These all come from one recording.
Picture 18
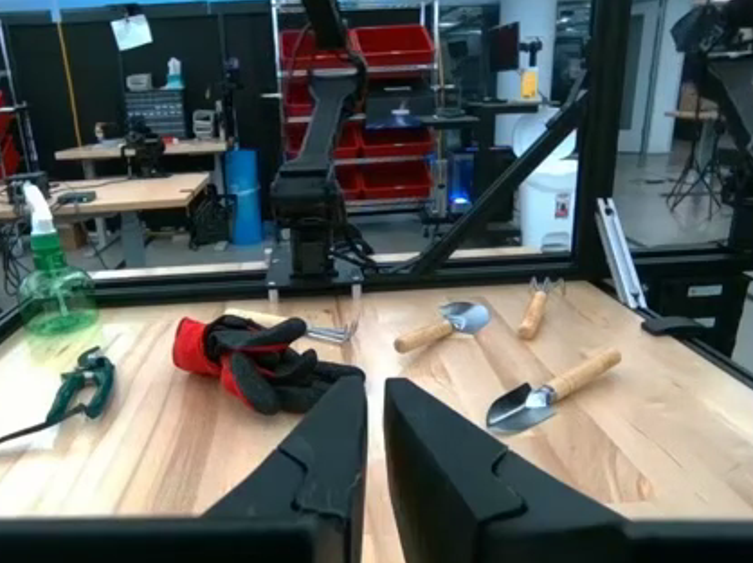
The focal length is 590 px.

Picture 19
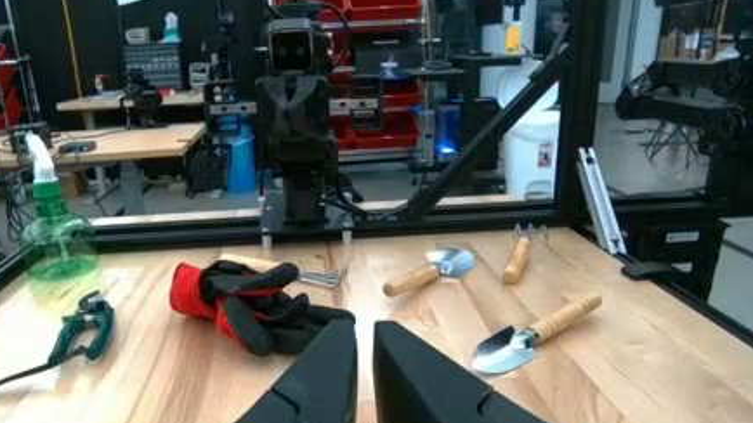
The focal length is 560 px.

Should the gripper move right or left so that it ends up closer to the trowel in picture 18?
right

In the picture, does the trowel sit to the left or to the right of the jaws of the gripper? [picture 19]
right

